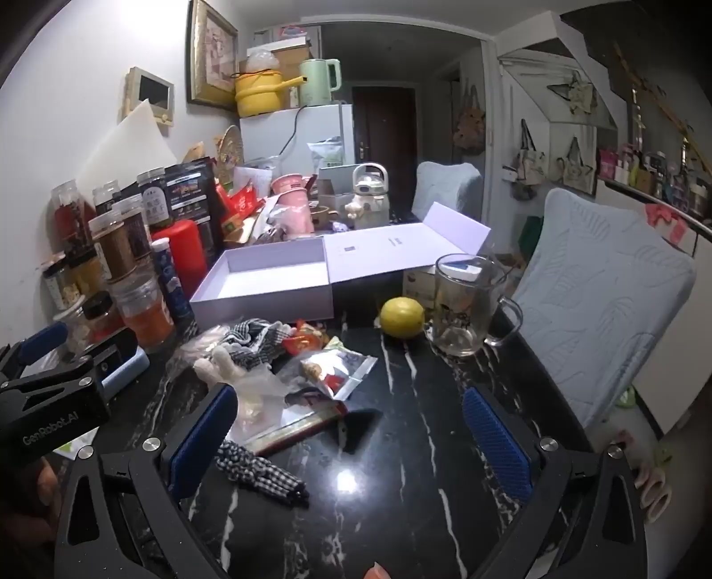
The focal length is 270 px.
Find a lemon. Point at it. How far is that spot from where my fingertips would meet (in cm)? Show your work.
Where the fingertips would meet: at (352, 379), depth ≈ 12.9 cm
Lemon: at (403, 317), depth ≈ 33.7 cm
Ahead = object depth − fingertip depth = 33.7 − 12.9 = 20.8 cm
Right of the fingertips ≈ 6.5 cm
Down from the fingertips ≈ -1.9 cm
Straight-line distance = √(ahead² + right² + down²) = √(20.8² + 6.5² + (-1.9)²) = 21.9 cm
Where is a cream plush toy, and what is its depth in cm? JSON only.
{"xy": [223, 365], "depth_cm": 26.8}
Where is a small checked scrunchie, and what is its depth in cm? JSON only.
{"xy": [263, 472], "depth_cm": 18.9}
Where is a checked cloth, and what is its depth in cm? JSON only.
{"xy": [254, 339], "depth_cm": 32.7}
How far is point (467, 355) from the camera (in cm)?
32.6
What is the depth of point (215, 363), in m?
0.269
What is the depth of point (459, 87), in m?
2.204
